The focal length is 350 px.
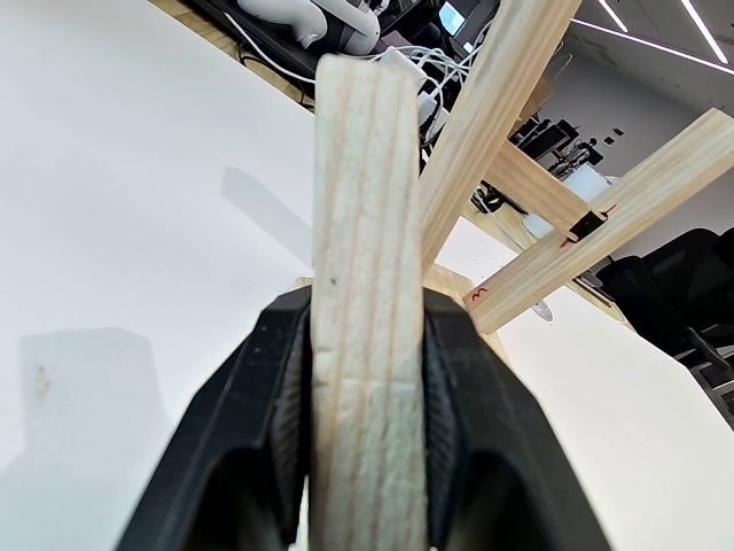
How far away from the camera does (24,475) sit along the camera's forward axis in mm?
99

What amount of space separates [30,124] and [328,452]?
0.22 metres

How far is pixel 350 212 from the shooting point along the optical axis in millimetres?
77

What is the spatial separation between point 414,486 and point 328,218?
0.185 feet

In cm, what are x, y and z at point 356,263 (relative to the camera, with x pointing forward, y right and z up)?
(7.4, -0.2, 0.5)

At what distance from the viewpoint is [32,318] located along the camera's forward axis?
0.407 feet

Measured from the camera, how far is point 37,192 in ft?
0.50

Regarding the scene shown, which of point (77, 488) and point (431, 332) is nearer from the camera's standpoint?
point (431, 332)

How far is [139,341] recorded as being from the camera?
141 mm

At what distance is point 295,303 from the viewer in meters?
0.08

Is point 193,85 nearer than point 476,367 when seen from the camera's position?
No

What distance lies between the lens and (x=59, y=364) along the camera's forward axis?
121 mm

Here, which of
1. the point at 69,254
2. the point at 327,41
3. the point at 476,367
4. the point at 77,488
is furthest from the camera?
the point at 327,41

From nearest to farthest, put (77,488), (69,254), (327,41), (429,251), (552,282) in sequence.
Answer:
1. (77,488)
2. (69,254)
3. (429,251)
4. (552,282)
5. (327,41)

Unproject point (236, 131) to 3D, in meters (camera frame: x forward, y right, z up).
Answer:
(0.281, -0.103, 0.123)

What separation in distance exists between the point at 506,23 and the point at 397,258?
14.6 cm

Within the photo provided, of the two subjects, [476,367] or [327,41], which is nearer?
[476,367]

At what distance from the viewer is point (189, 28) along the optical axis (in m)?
0.37

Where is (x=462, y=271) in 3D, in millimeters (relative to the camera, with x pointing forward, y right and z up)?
(389, 110, 15)

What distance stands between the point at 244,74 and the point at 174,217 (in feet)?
0.82

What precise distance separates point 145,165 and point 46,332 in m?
0.12

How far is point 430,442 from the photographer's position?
65 mm

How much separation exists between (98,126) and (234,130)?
102 mm
